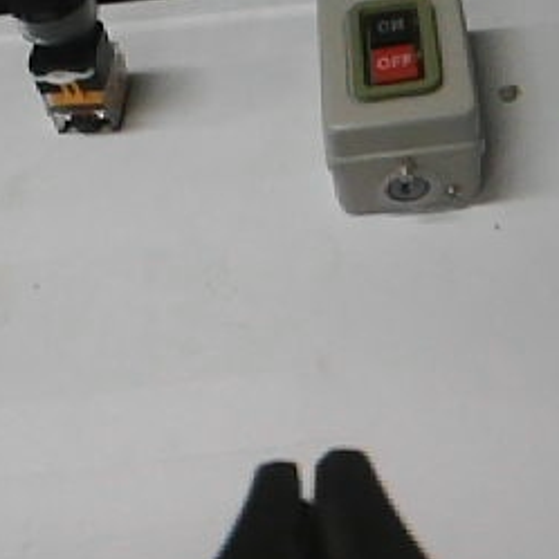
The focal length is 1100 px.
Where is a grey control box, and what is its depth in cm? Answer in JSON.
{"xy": [396, 79], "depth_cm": 40.6}
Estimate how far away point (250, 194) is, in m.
0.453
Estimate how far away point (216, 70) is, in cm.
50.4
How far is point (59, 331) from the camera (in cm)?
42.1
